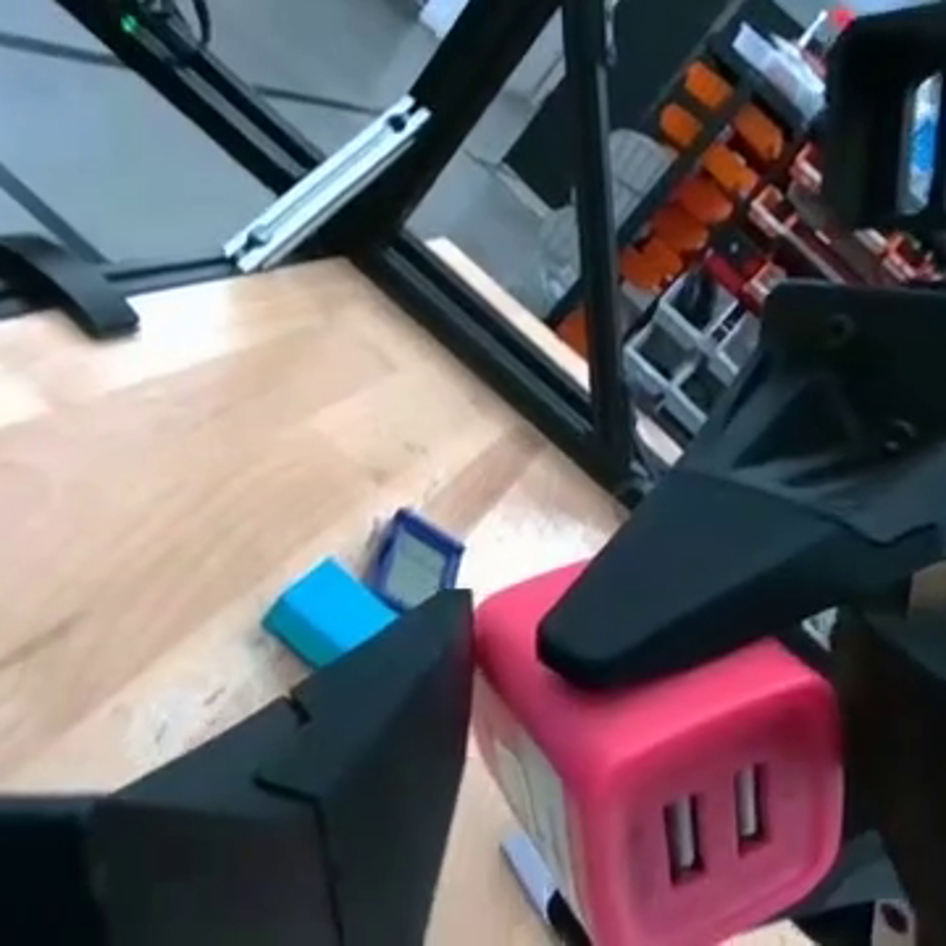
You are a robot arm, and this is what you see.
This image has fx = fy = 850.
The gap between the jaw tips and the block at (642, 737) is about 1 in.
